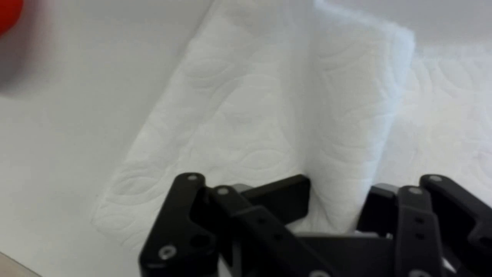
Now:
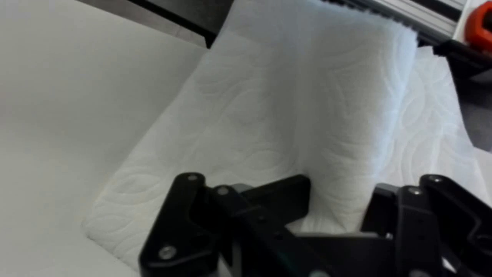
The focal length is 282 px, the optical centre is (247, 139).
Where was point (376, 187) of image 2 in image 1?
moved
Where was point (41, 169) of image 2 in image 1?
[138, 62]
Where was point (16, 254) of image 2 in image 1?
[143, 147]
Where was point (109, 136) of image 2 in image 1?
[197, 12]
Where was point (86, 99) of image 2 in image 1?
out of view
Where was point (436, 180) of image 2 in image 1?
on the gripper
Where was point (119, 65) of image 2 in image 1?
out of view
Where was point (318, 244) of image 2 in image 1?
on the gripper
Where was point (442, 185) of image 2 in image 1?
on the gripper
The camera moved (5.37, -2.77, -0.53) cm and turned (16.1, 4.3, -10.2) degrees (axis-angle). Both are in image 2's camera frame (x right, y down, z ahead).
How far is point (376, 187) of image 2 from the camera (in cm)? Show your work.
In image 1: it moved, so can't triangulate
Depth by eye ≈ 13.2 cm
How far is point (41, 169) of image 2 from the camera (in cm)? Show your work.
In image 1: (138, 62)
Lens distortion: small
Without the rotation = (138, 62) rotated by (-16.1, -4.3, 10.2) degrees = (127, 122)
Shift in x = 127 − 41 = 86 px
Pixels from centre = 127 − 247 = -120 px
Depth = (focal length × move right − pixels from centre × move ahead) ÷ shift = (282 × 5.37 − (-120) × (-0.53)) ÷ 86 = (1514.34 − 63.6) ÷ 86 = 1450.74 ÷ 86 = 16.9 cm
